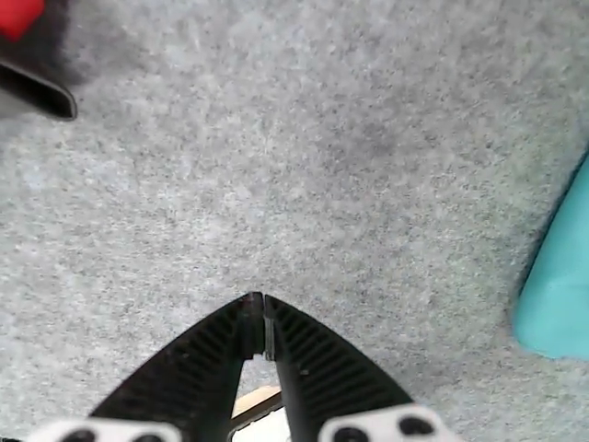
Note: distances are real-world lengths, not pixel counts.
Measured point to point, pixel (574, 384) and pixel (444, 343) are 10.4 cm apart.
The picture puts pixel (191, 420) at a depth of 7.7 cm.
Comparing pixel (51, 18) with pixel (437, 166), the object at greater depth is pixel (437, 166).
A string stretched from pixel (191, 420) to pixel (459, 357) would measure 20.3 cm.
